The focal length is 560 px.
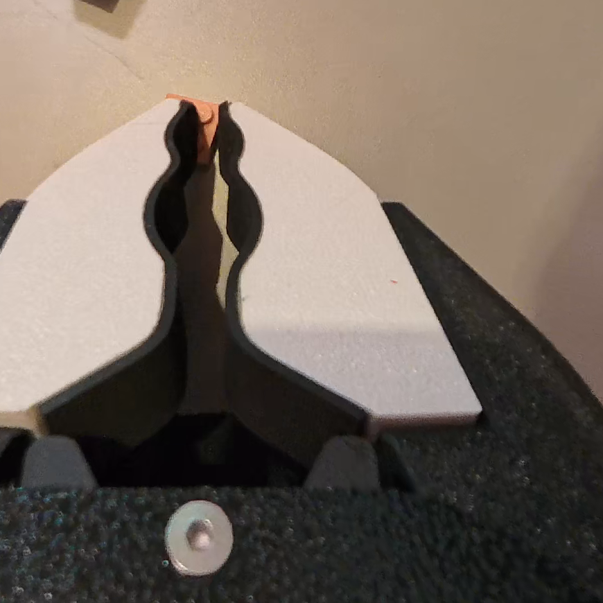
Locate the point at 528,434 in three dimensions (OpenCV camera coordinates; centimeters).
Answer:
(2.4, 1.3, 7.2)

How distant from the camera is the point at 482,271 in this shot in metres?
0.148

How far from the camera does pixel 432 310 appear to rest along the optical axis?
82 mm

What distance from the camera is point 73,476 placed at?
0.059 meters

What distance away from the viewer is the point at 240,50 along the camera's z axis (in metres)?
0.141

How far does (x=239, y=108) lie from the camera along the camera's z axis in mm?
112

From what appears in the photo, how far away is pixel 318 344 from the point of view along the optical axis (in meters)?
0.076

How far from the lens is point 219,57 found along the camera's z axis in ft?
0.462

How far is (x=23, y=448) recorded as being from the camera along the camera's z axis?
0.062 m

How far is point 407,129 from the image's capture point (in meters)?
0.146
